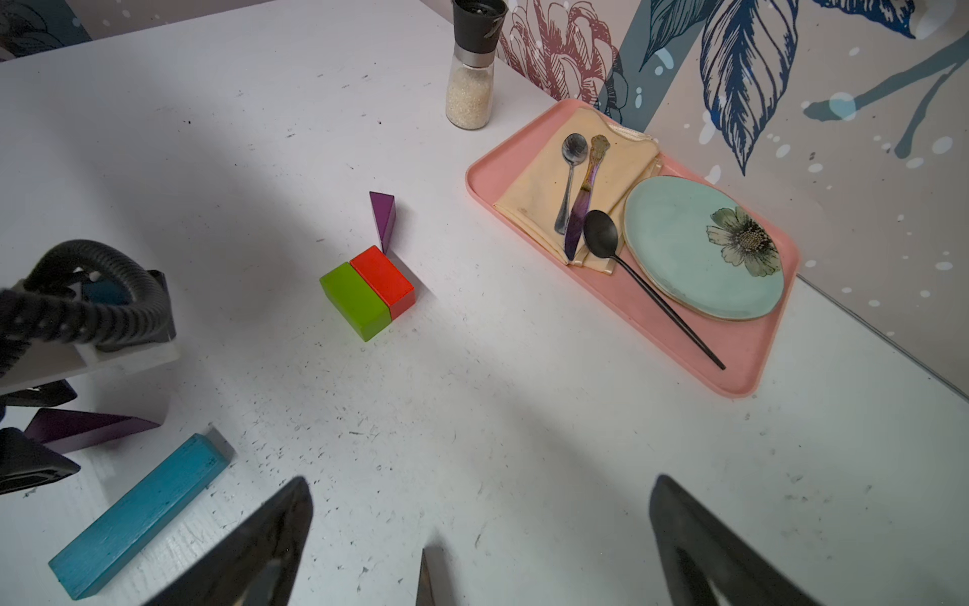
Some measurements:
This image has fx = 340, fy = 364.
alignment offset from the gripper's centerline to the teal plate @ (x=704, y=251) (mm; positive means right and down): [269, 48]
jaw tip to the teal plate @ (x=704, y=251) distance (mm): 435
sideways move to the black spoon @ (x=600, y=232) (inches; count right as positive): 5.3
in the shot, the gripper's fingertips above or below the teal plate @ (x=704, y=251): below
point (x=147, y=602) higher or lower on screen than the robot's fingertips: lower
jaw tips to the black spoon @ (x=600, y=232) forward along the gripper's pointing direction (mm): 324
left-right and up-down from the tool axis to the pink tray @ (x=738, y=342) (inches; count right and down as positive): [10.9, 4.5]
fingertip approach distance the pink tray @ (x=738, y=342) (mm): 251
